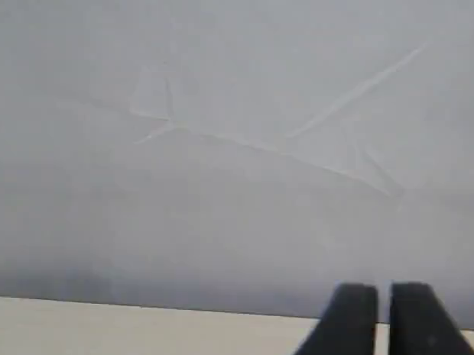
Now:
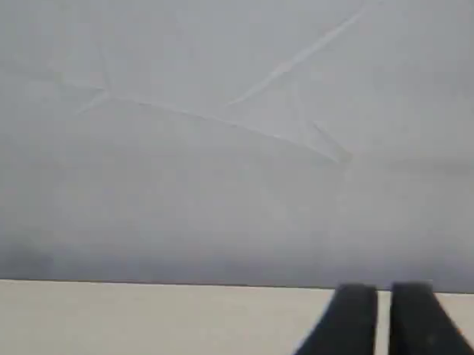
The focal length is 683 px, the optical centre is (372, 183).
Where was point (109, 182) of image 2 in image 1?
[166, 209]
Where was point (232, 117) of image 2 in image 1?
[288, 149]
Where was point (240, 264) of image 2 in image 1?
[289, 295]
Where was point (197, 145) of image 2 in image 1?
[252, 176]
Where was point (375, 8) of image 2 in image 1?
[432, 45]
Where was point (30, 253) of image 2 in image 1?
[88, 277]
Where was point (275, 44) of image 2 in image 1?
[332, 79]
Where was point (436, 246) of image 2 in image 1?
out of view
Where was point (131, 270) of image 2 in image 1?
[183, 297]
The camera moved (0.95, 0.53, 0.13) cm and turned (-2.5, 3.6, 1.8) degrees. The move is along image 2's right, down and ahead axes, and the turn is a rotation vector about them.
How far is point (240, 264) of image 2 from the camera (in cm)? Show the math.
Match in image 1: (289, 295)
Lens distortion: small
With the camera's turn undone = (289, 295) rotated by (2.5, -3.6, -1.8) degrees = (249, 269)
Shift in x = 249 − 240 = 9 px, too small to triangulate
Depth ≈ 73.7 cm
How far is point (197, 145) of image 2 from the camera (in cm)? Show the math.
Match in image 1: (252, 176)
Lens distortion: small
With the camera's turn undone = (252, 176) rotated by (2.5, -3.6, -1.8) degrees = (206, 150)
Shift in x = 206 − 197 = 9 px, too small to triangulate
Depth ≈ 69.4 cm
